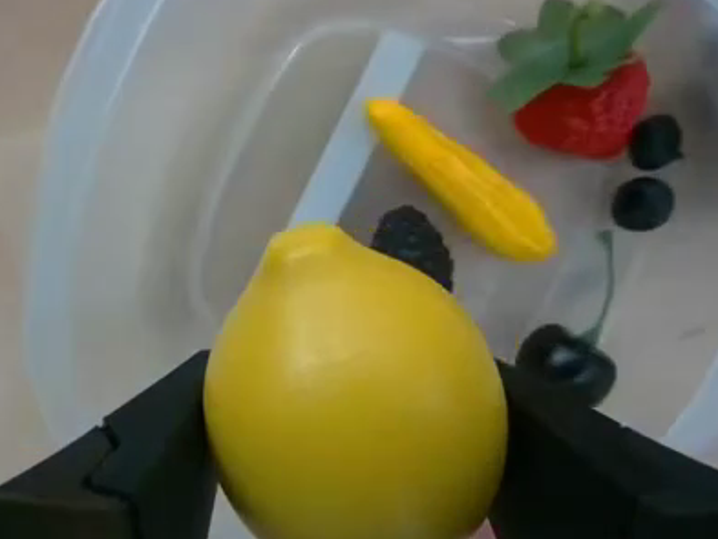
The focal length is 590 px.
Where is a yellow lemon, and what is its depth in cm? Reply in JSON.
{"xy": [357, 415], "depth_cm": 7.8}
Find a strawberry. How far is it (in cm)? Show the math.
Pixel: (570, 88)
Opposite edges: (562, 151), (579, 5)
Size in pixels = √((579 − 562)² + (151 − 5)²) = 147 px
Real size ≈ 3.6 cm
Depth = focal length × real size / size in pixels = 590 × 3.6 / 147 = 14.4 cm
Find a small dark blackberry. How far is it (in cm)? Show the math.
Pixel: (410, 240)
Opposite edges: (381, 221), (451, 260)
Size in pixels = √((451 − 381)² + (260 − 221)²) = 80 px
Real size ≈ 2.4 cm
Depth = focal length × real size / size in pixels = 590 × 2.4 / 80 = 17.7 cm
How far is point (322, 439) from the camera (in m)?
0.078
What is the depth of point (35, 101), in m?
0.179
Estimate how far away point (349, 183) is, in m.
0.184
